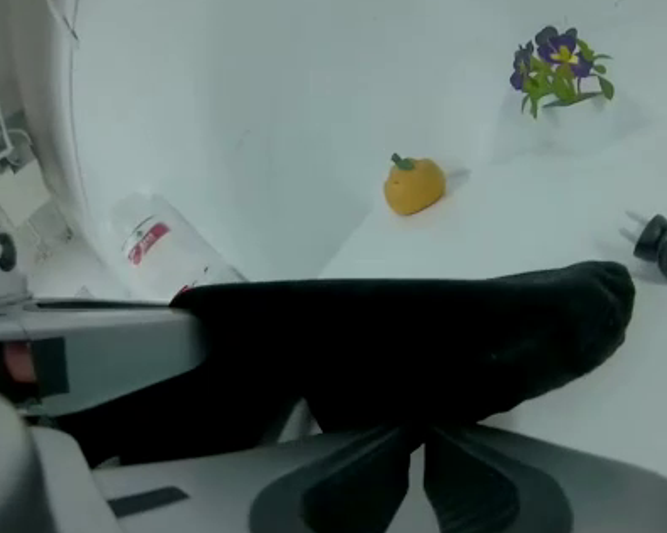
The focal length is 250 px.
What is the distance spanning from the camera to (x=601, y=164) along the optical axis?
0.549 feet

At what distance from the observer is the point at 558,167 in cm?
21.9

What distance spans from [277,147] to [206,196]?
0.428 m

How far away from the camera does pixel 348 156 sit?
503mm

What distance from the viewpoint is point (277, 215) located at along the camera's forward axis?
0.747m

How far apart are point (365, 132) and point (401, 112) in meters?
0.081

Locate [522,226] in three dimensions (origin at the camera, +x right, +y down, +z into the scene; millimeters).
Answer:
(168, -41, 188)

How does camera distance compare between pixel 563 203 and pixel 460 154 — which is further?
pixel 460 154

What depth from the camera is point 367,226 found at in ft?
1.543

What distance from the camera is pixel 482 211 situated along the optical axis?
0.840ft

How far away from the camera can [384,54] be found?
34.3cm

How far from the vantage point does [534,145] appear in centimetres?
29.0

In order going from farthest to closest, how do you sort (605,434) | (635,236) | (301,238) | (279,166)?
(301,238) → (279,166) → (635,236) → (605,434)

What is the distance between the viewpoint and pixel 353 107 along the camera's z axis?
1.411ft

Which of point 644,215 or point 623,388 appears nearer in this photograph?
point 623,388

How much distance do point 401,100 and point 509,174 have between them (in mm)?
219

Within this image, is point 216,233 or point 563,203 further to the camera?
point 216,233

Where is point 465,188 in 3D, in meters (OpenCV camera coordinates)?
(0.189, -0.123, 0.337)

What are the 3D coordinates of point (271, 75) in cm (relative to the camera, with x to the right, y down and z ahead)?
(-14.7, -38.1, 47.3)

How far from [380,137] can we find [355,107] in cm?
7.1

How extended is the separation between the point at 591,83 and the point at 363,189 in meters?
0.435

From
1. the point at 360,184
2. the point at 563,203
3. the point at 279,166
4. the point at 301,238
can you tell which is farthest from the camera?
the point at 301,238

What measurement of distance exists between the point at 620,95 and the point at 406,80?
32.3 cm
